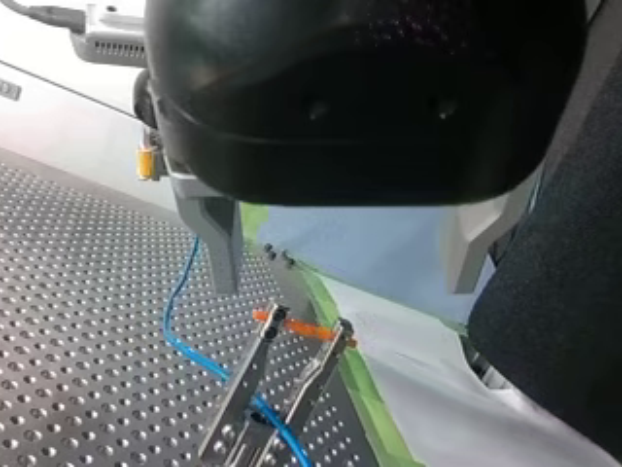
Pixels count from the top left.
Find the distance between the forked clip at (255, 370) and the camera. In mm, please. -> roughly 196 mm
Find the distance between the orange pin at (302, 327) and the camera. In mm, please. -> roughly 197 mm
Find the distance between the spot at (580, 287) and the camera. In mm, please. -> roughly 807 mm
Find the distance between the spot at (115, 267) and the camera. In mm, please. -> roughly 571 mm
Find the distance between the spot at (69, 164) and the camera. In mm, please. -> roughly 1208 mm
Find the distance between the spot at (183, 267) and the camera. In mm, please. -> roughly 652 mm
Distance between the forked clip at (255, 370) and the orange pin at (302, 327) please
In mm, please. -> roughly 21 mm
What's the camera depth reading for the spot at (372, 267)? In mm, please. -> roughly 1063 mm
